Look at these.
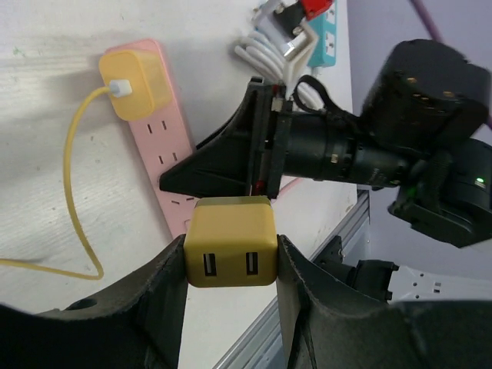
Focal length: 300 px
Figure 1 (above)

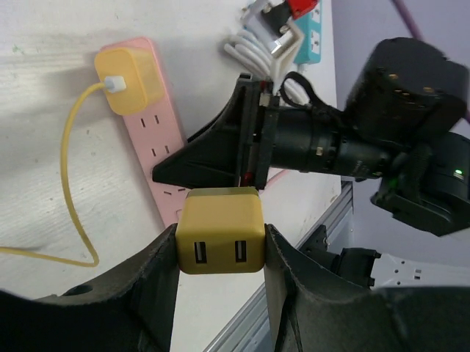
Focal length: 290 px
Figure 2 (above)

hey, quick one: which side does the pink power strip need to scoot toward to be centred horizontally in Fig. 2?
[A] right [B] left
A
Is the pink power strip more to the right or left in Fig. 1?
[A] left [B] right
A
